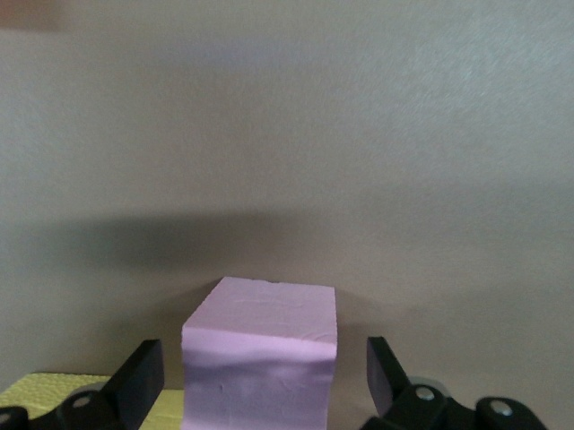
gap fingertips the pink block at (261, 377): 27 mm
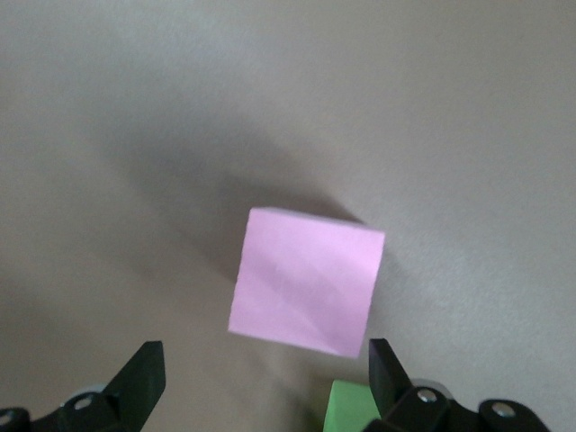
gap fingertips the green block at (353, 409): 69 mm
